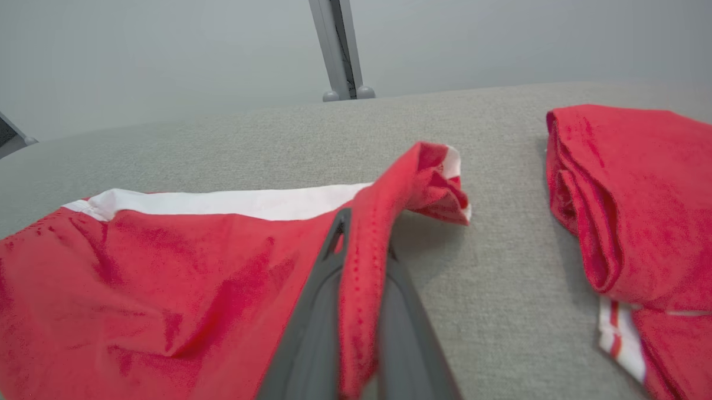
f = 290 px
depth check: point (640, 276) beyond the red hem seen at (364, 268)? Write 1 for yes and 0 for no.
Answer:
1
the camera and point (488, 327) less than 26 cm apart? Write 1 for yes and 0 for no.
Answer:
1
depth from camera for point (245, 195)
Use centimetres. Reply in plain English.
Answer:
Point (245, 195) appears at a camera distance of 22.6 cm.
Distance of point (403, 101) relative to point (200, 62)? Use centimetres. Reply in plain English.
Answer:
The Euclidean distance from point (200, 62) to point (403, 101) measures 52.5 cm.
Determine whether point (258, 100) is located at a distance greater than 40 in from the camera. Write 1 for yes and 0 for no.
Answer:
0
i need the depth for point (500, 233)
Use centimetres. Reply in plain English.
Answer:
Point (500, 233) lies at roughly 16.7 cm from the camera.
